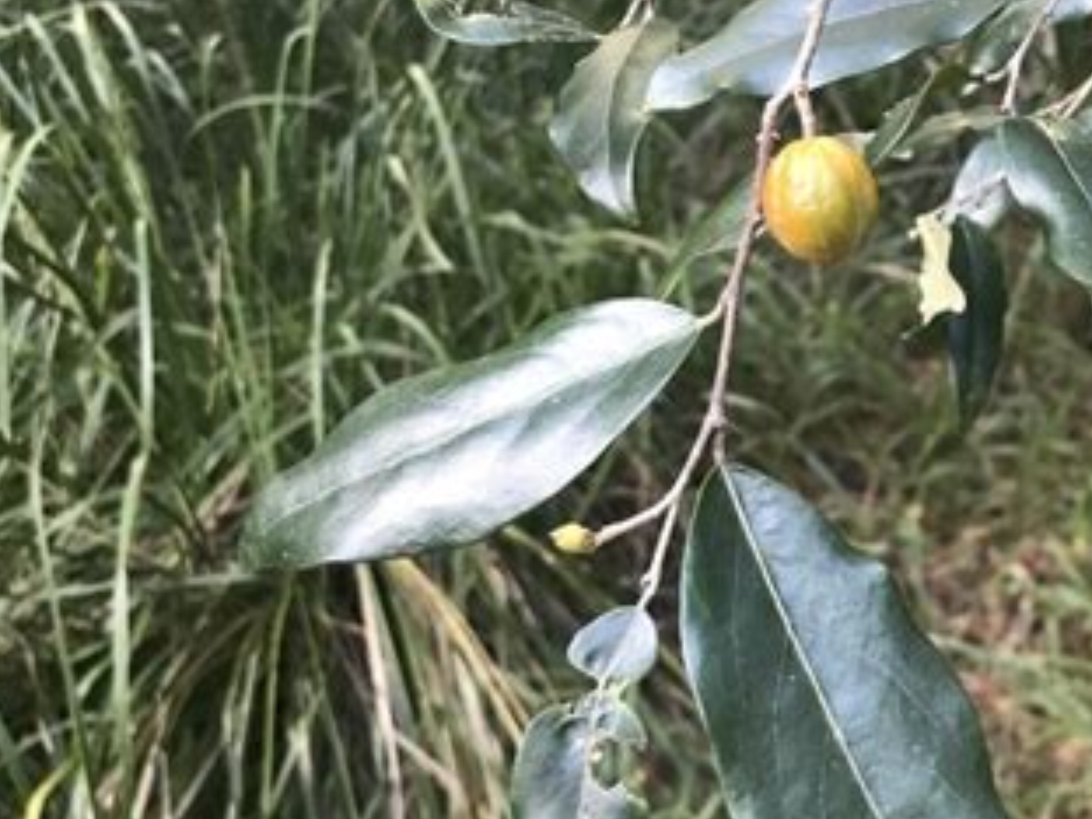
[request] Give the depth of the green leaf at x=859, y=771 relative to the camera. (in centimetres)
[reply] About 40.5 cm
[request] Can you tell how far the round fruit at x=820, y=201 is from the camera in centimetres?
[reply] About 42.0 cm
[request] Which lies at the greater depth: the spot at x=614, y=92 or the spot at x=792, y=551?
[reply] The spot at x=614, y=92
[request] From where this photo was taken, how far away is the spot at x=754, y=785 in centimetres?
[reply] About 40.7 cm
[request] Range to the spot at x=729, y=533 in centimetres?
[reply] About 42.4 cm
